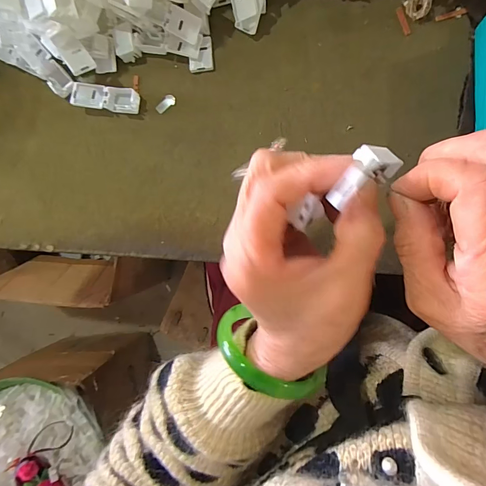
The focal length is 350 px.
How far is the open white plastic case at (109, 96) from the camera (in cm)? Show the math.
Endpoints: (70, 94), (140, 102)
Actual span ≈ 5.9 cm
Apparent span = sqrt((140 - 70)^2 + (102 - 94)^2) = 70 px
Depth = focal length * actual span / apparent span = 350 * 5.9 / 70 = 29.5 cm
